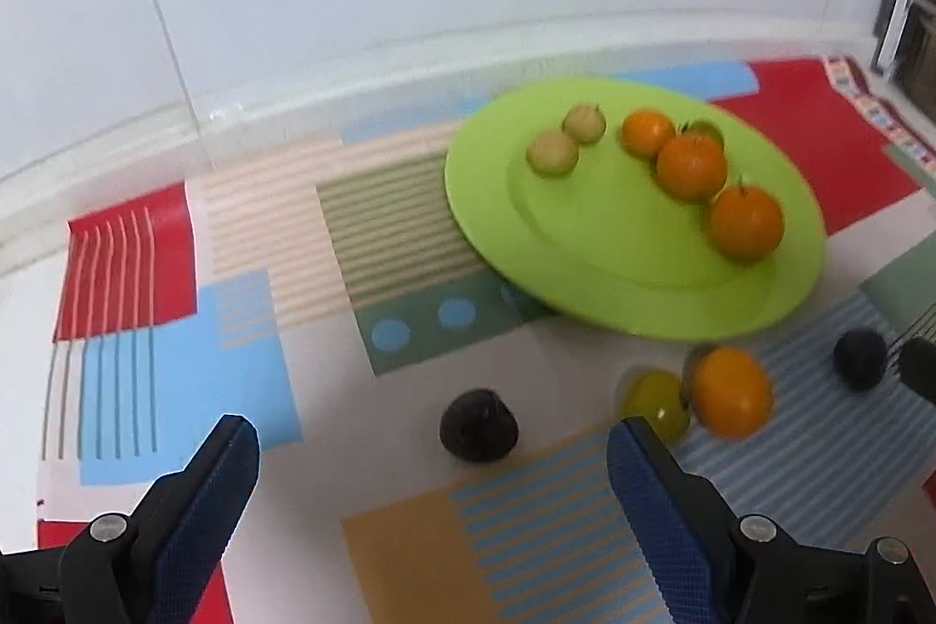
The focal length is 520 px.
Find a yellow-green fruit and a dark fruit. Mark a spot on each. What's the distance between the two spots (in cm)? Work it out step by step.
Yellow-green fruit: pixel (653, 395), depth: about 17.6 cm
Dark fruit: pixel (479, 426), depth: about 17.5 cm
Offset across the image: about 6.5 cm
Depth offset = 17.6 - 17.5 = 0.1 cm
Straight-line distance = sqrt(offset across the image^2 + depth offset^2) = sqrt(6.5^2 + 0.1^2) = 6.5 cm
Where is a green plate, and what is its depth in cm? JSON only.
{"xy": [597, 241], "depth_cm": 25.4}
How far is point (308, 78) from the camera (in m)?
0.295
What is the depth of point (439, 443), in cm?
19.5
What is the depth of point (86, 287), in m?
0.247
